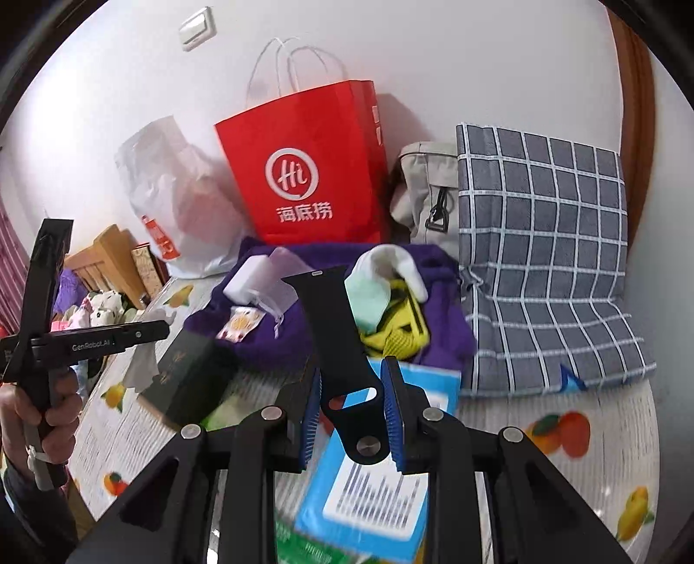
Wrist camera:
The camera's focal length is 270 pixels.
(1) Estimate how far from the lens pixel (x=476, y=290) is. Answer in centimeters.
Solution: Looks like 28.3 centimeters.
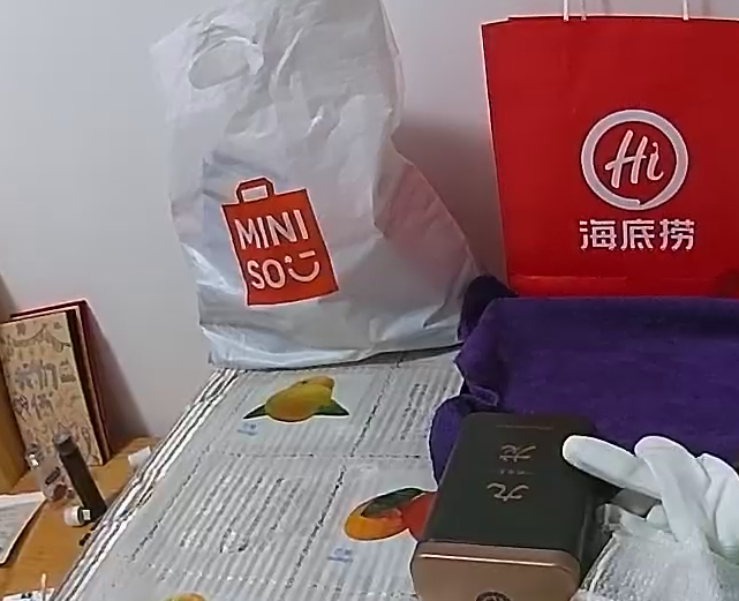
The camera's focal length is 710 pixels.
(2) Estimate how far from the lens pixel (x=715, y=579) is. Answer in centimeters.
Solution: Looks like 27.6 centimeters.
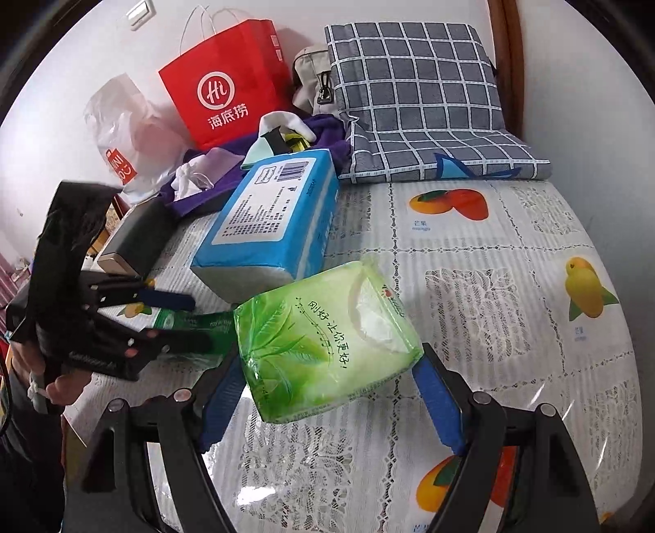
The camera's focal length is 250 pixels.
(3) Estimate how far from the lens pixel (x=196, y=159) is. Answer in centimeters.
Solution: Looks like 40.9 centimeters.
